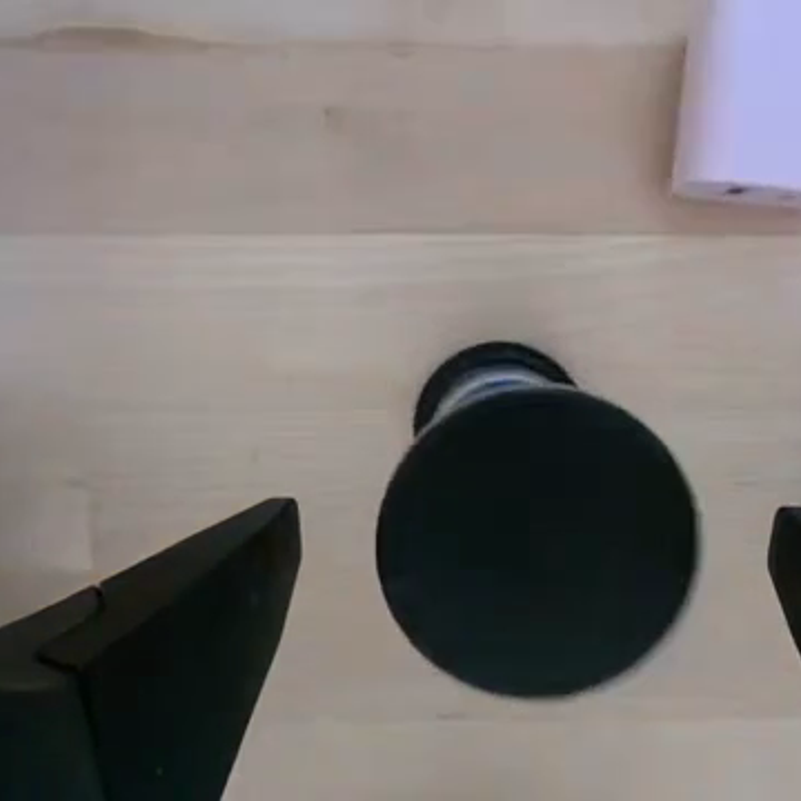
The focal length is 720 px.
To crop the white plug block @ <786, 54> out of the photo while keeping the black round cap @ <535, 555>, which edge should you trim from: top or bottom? top
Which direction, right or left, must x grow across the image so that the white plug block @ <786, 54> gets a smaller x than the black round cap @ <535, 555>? left
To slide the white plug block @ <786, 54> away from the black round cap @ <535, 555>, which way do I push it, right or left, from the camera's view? right
